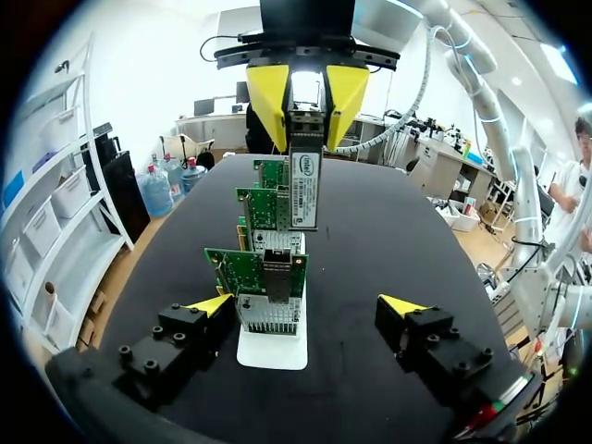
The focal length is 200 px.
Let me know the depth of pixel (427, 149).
Around 158.9 centimeters
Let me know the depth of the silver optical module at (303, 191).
Around 10.3 centimeters
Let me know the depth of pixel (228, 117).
Around 197.9 centimeters
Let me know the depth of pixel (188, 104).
Around 211.1 centimeters
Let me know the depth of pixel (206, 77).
Around 209.4 centimeters
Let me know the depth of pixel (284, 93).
Around 9.6 centimeters
